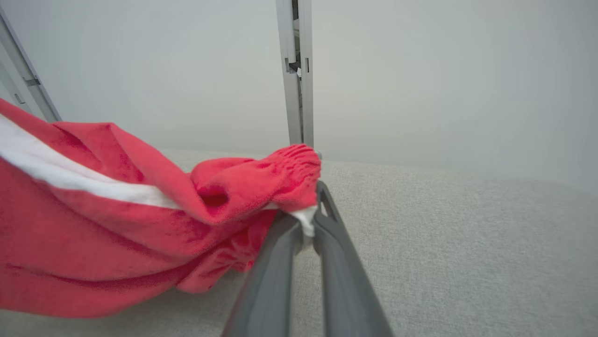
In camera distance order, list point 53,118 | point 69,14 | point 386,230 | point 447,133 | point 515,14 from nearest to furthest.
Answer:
point 386,230
point 515,14
point 447,133
point 69,14
point 53,118

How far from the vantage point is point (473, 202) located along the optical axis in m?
0.30

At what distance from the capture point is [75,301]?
0.14 metres

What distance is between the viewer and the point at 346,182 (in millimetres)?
340

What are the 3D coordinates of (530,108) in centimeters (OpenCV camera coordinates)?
(55.6, -14.4, 53.0)

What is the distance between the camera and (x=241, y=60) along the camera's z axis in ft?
2.06

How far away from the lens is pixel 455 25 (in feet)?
1.59

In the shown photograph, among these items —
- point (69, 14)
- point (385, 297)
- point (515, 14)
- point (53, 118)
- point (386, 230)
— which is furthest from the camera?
point (53, 118)

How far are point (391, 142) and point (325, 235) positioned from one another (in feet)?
2.10

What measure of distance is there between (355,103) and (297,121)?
0.571 ft

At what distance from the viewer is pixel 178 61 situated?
2.182ft

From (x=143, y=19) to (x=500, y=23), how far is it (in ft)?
2.90

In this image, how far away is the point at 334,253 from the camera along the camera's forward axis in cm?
6.8

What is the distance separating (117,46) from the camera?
68.1 centimetres

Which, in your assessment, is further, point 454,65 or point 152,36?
point 152,36

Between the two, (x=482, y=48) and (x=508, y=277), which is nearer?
(x=508, y=277)

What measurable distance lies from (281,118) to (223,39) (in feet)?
0.85

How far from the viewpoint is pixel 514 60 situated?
0.49m

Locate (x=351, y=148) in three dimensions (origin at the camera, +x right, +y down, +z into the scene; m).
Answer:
(0.159, -0.060, 0.692)

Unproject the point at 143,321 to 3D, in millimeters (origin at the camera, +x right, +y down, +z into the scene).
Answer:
(-130, 129, 187)

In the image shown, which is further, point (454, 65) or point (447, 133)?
point (447, 133)

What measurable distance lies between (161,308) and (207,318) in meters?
0.04

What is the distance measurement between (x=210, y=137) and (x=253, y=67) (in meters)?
0.29
